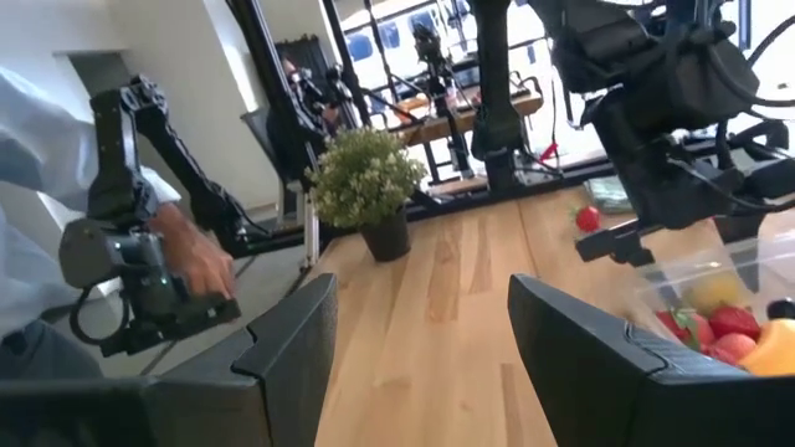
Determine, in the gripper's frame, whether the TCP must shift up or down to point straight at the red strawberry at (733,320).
The gripper should go down.
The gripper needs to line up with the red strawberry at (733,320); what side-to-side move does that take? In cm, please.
About 25.6 cm right.
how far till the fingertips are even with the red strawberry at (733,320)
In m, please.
0.173 m forward.
